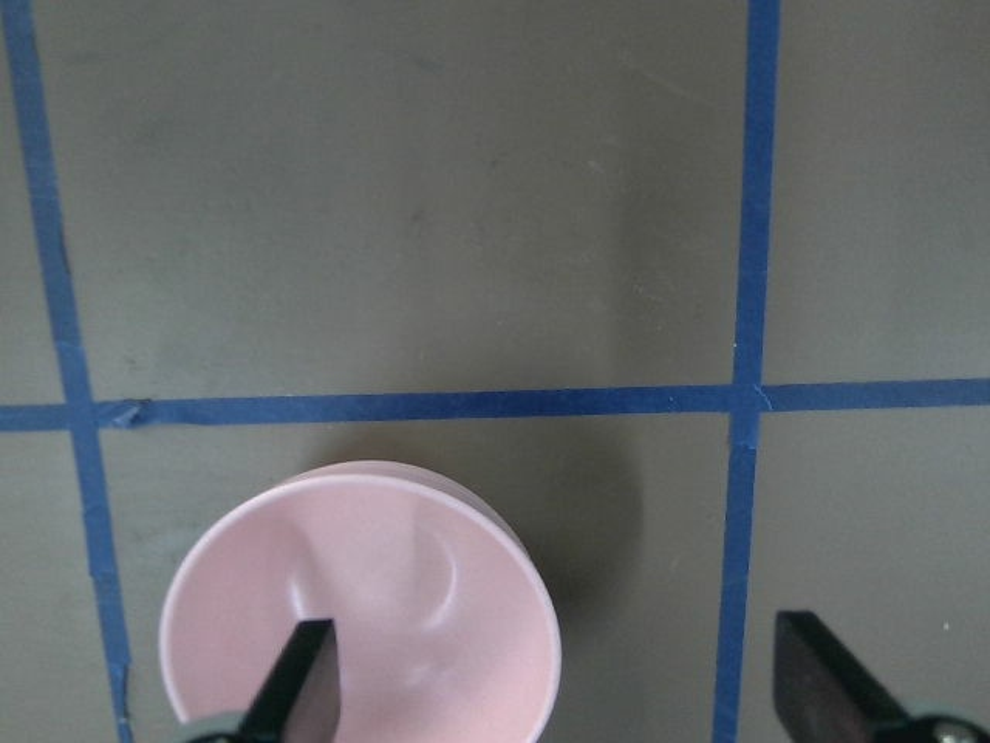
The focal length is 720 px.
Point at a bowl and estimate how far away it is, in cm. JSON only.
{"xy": [365, 618], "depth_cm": 27.0}
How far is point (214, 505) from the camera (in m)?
0.262
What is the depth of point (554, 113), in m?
0.230
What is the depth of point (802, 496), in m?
0.259
